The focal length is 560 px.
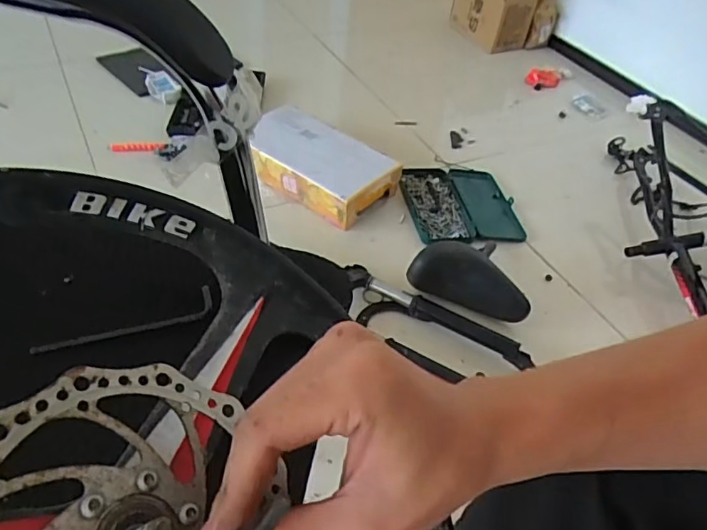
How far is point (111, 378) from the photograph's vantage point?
25.7cm

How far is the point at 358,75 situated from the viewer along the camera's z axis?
1734 mm

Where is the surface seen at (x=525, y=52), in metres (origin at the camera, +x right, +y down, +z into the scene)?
(0.591, -0.733, 1.931)

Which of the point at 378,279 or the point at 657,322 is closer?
the point at 378,279

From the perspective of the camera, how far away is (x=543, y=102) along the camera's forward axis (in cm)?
167.9

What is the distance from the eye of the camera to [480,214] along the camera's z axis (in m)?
1.247

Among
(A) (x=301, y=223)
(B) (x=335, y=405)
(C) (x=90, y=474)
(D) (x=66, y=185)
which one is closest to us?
(B) (x=335, y=405)

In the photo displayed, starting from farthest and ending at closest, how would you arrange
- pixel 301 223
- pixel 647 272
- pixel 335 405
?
pixel 647 272
pixel 301 223
pixel 335 405

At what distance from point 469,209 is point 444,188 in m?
0.086

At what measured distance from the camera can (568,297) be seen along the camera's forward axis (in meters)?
1.127

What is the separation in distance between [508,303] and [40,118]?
1.193 m

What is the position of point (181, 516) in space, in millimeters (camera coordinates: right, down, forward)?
(-76, 111, 245)

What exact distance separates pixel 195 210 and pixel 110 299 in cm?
11.6

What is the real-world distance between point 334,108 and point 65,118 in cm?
73.8

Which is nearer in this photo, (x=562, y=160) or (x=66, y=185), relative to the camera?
(x=66, y=185)

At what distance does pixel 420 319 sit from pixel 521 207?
47.7 cm

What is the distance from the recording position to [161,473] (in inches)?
9.83

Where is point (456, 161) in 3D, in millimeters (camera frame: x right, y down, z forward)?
(255, -258, 1388)

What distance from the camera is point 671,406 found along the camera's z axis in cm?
25.1

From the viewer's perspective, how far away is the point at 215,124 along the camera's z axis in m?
0.391

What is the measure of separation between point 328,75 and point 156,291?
4.728ft

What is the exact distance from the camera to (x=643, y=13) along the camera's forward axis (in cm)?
139.2
